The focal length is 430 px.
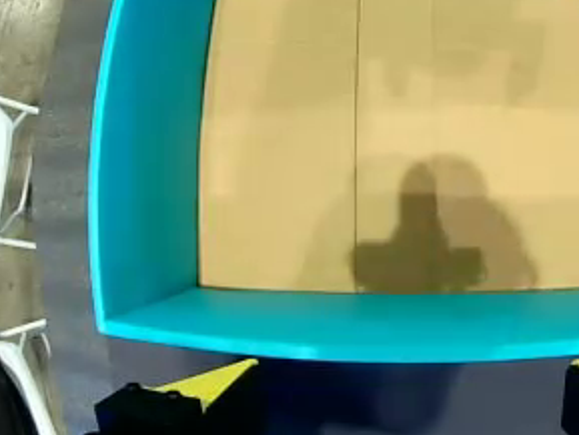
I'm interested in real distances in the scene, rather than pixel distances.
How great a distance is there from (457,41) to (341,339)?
25.9cm

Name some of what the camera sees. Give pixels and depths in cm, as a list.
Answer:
- box (399,321): 25.1 cm

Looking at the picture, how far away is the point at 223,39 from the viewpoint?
37.4 centimetres

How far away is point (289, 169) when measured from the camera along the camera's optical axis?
35.6 centimetres

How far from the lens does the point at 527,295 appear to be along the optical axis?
0.935ft

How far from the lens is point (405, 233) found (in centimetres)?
32.9

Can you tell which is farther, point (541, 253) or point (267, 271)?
point (267, 271)

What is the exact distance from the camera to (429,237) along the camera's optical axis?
32.4 centimetres

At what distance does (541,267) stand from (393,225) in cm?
12.8

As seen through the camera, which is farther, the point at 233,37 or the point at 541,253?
the point at 233,37

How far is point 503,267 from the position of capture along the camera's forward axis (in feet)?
1.00

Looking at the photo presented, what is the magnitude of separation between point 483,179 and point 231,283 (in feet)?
0.76

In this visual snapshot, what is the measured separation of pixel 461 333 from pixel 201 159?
0.27m

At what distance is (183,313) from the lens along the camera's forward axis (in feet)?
0.93

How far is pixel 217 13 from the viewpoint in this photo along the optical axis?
1.234 feet

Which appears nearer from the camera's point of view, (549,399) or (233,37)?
(549,399)

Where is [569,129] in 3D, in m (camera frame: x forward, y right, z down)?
(0.288, 0.227, -0.075)

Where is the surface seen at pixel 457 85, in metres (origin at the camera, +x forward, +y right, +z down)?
(0.315, 0.134, -0.110)
